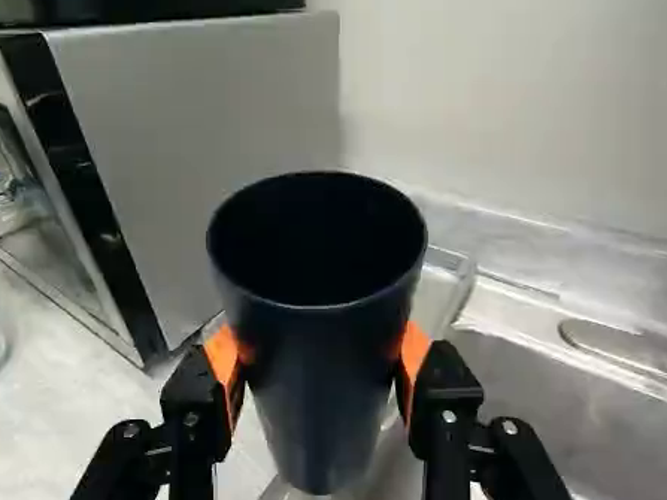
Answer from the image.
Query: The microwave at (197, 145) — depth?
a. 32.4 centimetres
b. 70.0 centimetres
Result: a. 32.4 centimetres
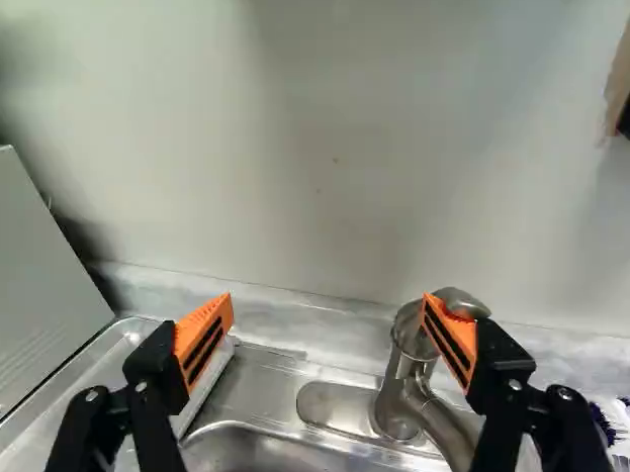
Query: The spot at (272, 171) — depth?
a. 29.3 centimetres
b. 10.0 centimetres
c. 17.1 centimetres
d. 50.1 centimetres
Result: a. 29.3 centimetres
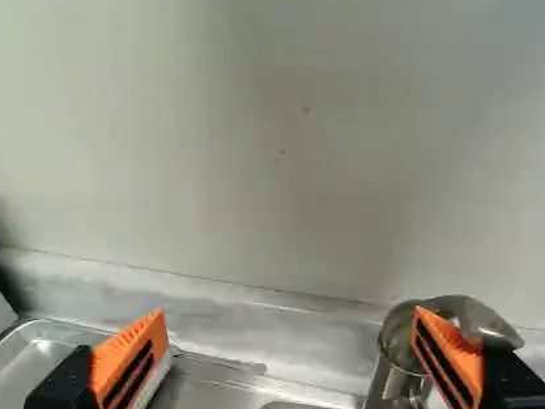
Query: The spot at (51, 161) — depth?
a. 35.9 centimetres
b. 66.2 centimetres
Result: a. 35.9 centimetres
